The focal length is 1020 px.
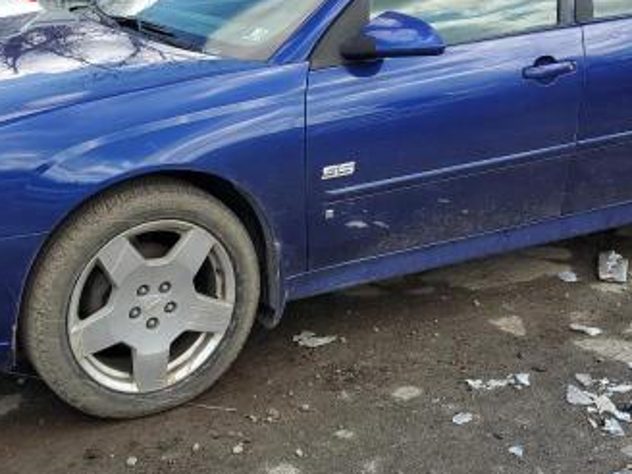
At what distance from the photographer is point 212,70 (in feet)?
10.1

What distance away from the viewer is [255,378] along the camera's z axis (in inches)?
132

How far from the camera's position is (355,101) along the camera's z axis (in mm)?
3212

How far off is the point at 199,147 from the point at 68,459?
3.13 ft

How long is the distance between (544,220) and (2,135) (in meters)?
2.05

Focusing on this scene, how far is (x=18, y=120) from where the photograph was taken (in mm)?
2754

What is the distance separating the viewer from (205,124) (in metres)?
2.95

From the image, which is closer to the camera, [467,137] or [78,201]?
[78,201]

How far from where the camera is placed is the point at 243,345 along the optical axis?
3492mm

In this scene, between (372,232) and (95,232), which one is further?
(372,232)

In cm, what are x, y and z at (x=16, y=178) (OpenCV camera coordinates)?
(-80, -16, 270)

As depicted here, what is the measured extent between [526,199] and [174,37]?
1.40 metres

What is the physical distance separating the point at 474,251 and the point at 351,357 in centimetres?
60

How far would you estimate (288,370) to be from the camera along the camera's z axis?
342cm

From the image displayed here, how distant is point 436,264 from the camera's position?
11.8ft

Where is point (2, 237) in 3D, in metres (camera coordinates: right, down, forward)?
(-0.83, 0.00, 2.70)

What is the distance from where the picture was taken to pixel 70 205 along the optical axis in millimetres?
2756

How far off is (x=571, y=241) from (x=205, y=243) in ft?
7.45

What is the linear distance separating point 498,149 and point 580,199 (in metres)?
0.54

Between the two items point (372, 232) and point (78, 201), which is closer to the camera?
point (78, 201)

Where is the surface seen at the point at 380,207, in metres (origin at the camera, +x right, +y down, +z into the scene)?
(0.21, -0.10, 3.35)
